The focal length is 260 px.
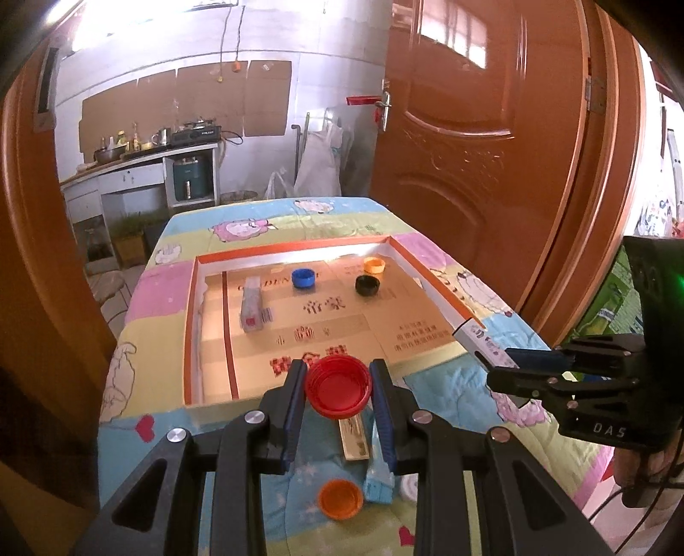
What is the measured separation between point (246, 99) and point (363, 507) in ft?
7.326

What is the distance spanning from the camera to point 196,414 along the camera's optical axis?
163mm

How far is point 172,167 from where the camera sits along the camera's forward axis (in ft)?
4.156

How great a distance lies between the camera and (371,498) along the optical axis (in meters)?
0.140

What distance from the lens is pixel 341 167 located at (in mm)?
1598

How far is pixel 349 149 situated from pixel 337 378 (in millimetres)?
1758

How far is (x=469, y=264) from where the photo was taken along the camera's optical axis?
715 millimetres

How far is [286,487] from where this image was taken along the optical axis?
0.149 m

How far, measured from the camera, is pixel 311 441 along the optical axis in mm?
183

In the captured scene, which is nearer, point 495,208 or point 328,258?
point 328,258

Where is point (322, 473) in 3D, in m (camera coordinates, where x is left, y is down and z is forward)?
(0.012, 0.128, 0.162)

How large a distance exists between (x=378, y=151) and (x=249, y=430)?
1.172 m

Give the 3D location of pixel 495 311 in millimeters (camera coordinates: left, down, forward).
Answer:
(-231, 18, 341)

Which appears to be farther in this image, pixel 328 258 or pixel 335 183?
pixel 335 183

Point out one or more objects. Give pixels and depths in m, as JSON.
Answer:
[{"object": "blue cap", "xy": [303, 278], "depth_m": 0.341}, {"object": "black cap", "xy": [367, 285], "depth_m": 0.323}, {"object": "small pink-grey box", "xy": [251, 308], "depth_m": 0.256}, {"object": "orange cap", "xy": [374, 265], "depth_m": 0.384}, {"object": "red bottle cap", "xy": [338, 386], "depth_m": 0.114}, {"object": "light blue box", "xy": [378, 486], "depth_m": 0.148}]

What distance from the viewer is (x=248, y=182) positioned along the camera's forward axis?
1836mm

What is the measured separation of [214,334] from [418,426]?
0.233 meters

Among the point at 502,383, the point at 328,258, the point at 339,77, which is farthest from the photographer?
the point at 339,77
